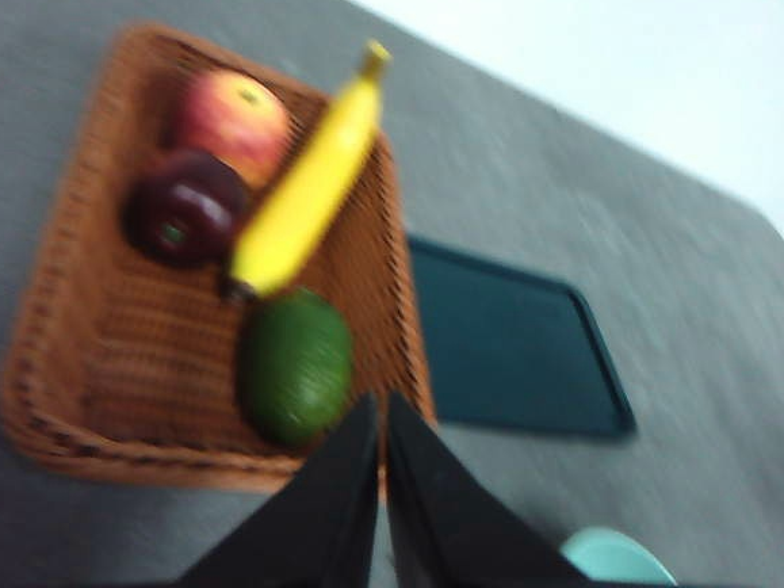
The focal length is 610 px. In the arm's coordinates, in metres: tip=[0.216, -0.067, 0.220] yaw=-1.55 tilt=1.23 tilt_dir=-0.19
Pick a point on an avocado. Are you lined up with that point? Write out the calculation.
Avocado: at (294, 366)
Going straight down, the gripper lands: below the image
Gap right in the image ≈ 0.028 m
Gap up in the image ≈ 0.114 m
Image right, in the arm's axes = (cos(yaw), sin(yaw)) = (cos(-1.55), sin(-1.55)) = (0.021, -1.000)
Image up, in the arm's axes = (-sin(yaw), cos(yaw)) = (1.000, 0.021)
Move = gap right × image right + gap up × image up = 0.028 × (0.021, -1.000) + 0.114 × (1.000, 0.021) = (0.115, -0.026) m
New position = tip + move = (0.216, -0.067) + (0.115, -0.026) = (0.331, -0.093) m
Length of the move = √(0.115² + (-0.026)²) = 0.118 m
Lined up (within 0.02 m)? 0.118 ≥ 0.02, so no
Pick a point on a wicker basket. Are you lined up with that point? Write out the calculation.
Wicker basket: at (90, 346)
Going straight down, the gripper lands: below the image
Gap right in the image ≈ -0.061 m
Gap up in the image ≈ 0.118 m
Image right, in the arm's axes = (cos(yaw), sin(yaw)) = (cos(-1.55), sin(-1.55)) = (0.021, -1.000)
Image up, in the arm's axes = (-sin(yaw), cos(yaw)) = (1.000, 0.021)
Move = gap right × image right + gap up × image up = -0.061 × (0.021, -1.000) + 0.118 × (1.000, 0.021) = (0.117, 0.063) m
New position = tip + move = (0.216, -0.067) + (0.117, 0.063) = (0.333, -0.004) m
Length of the move = √(0.117² + 0.063²) = 0.133 m
Lined up (within 0.02 m)? 0.133 ≥ 0.02, so no
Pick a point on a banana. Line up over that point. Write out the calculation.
Banana: at (308, 180)
Going straight down, the gripper lands: below the image
Gap right in the image ≈ 0.018 m
Gap up in the image ≈ 0.248 m
Image right, in the arm's axes = (cos(yaw), sin(yaw)) = (cos(-1.55), sin(-1.55)) = (0.021, -1.000)
Image up, in the arm's axes = (-sin(yaw), cos(yaw)) = (1.000, 0.021)
Move = gap right × image right + gap up × image up = 0.018 × (0.021, -1.000) + 0.248 × (1.000, 0.021) = (0.248, -0.013) m
New position = tip + move = (0.216, -0.067) + (0.248, -0.013) = (0.464, -0.080) m
Length of the move = √(0.248² + (-0.013)²) = 0.248 m
Lined up before the move (within 0.02 m)? 0.248 ≥ 0.02, so no
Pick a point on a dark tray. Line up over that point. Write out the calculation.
Dark tray: at (515, 359)
Going straight down, the gripper lands: below the image
Gap right in the image ≈ 0.231 m
Gap up in the image ≈ 0.233 m
Image right, in the arm's axes = (cos(yaw), sin(yaw)) = (cos(-1.55), sin(-1.55)) = (0.021, -1.000)
Image up, in the arm's axes = (-sin(yaw), cos(yaw)) = (1.000, 0.021)
Move = gap right × image right + gap up × image up = 0.231 × (0.021, -1.000) + 0.233 × (1.000, 0.021) = (0.238, -0.226) m
New position = tip + move = (0.216, -0.067) + (0.238, -0.226) = (0.454, -0.293) m
Length of the move = √(0.238² + (-0.226)²) = 0.328 m
Lined up before the move (within 0.02 m)? 0.328 ≥ 0.02, so no
